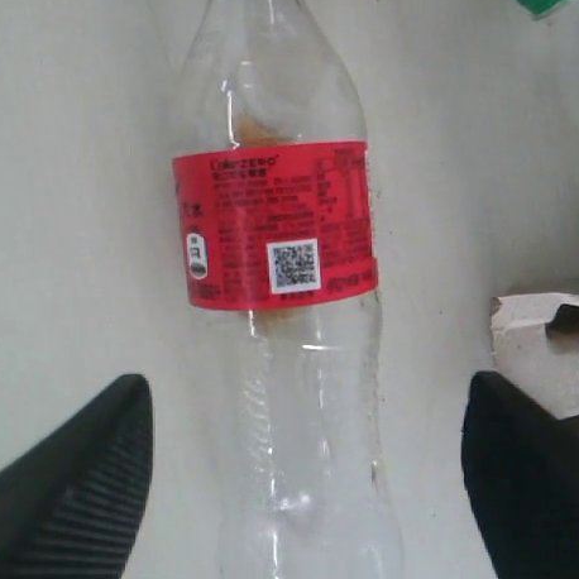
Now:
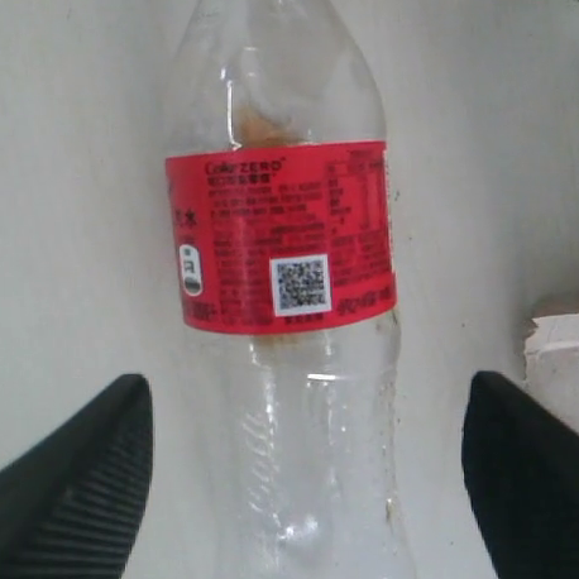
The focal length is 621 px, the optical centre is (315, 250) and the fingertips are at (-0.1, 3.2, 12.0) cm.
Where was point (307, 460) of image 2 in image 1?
[302, 425]
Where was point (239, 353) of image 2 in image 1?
[240, 327]
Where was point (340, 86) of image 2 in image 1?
[326, 95]
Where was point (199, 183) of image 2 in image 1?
[204, 178]
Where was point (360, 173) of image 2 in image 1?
[344, 169]
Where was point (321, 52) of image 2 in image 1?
[309, 66]
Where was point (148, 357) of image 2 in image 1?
[155, 343]
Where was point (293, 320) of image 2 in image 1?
[288, 297]
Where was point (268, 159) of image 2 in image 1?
[265, 156]
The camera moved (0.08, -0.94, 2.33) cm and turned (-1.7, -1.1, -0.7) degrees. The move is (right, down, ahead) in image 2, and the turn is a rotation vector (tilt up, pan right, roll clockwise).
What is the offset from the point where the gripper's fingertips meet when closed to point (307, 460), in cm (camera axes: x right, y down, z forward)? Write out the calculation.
In image 1: (302, 425)
Lens distortion: small
Without the rotation = (302, 425) rotated by (1.7, 1.1, 0.7) degrees = (312, 405)
Disparity in y = 405 − 460 = -55 px
Pixels from centre = 405 − 250 = 155 px
Depth = (focal length × move down − pixels from centre × move ahead) ÷ disparity = (621 × (-0.94) − 155 × 2.33) ÷ (-55) = (-583.74 − 361.15) ÷ (-55) = -944.89 ÷ (-55) = 17.2 cm
Right of the camera = (x − centre x) × depth ÷ focal length = (307 − 315) × 17.2 ÷ 621 = -0.2 cm
Down from the camera = (y − centre y) × depth ÷ focal length = (460 − 250) × 17.2 ÷ 621 = 5.8 cm
From the fingertips = (right, down, depth) − fingertips = (-0.2, 5.8, 17.2) − (-0.1, 3.2, 12.0) = (-0.1, 2.6, 5.2) cm
Would the fingertips close on that exact spot? no
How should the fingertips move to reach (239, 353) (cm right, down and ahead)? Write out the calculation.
In image 1: (240, 327)
Lens distortion: small
Without the rotation = (240, 327) rotated by (1.7, 1.1, 0.7) degrees = (251, 307)
Disparity in y = 307 − 353 = -46 px
Pixels from centre = 307 − 250 = 57 px
Depth = (focal length × move down − pixels from centre × move ahead) ÷ disparity = (621 × (-0.94) − 57 × 2.33) ÷ (-46) = (-583.74 − 132.81) ÷ (-46) = -716.55 ÷ (-46) = 15.6 cm
Right of the camera = (x − centre x) × depth ÷ focal length = (239 − 315) × 15.6 ÷ 621 = -1.9 cm
Down from the camera = (y − centre y) × depth ÷ focal length = (353 − 250) × 15.6 ÷ 621 = 2.6 cm
From the fingertips = (right, down, depth) − fingertips = (-1.9, 2.6, 15.6) − (-0.1, 3.2, 12.0) = (-1.8, -0.6, 3.6) cm
Would the fingertips close on that exact spot? no
